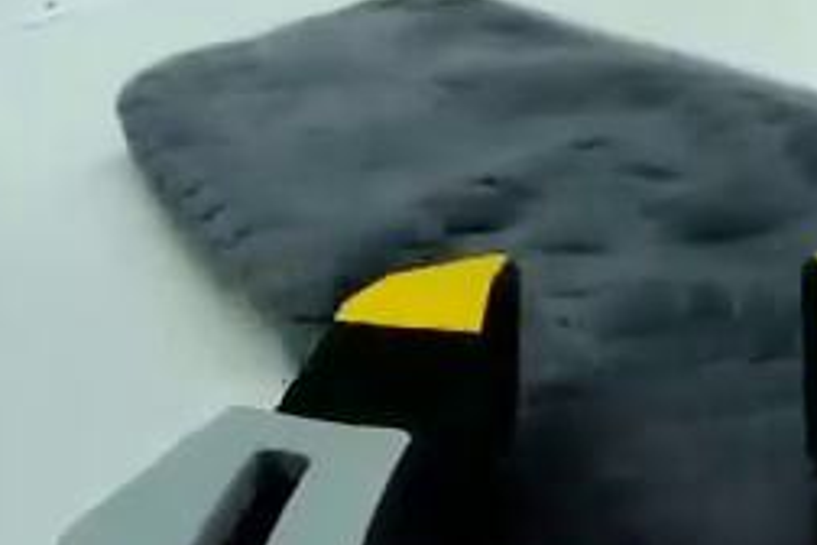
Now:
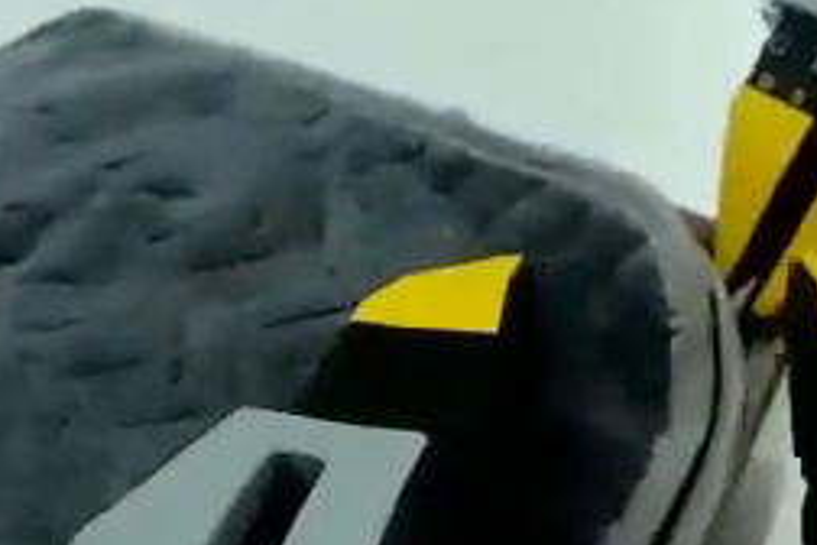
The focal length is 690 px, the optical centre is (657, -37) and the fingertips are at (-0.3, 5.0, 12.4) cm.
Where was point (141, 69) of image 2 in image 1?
[557, 57]
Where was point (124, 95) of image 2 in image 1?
[555, 81]
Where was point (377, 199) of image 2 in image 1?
out of view
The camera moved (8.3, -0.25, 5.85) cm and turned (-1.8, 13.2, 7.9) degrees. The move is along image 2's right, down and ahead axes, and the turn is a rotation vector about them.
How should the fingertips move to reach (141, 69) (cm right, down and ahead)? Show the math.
Match in image 1: (557, 57)
Lens distortion: too large to triangulate
Estimated depth ≈ 19.2 cm
Right of the camera ≈ -18.3 cm
Down from the camera ≈ 3.8 cm
From the fingertips = (right, down, depth) − fingertips = (-18.3, 3.8, 19.2) − (-0.3, 5.0, 12.4) = (-18.0, -1.2, 6.8) cm
Between the fingers? no
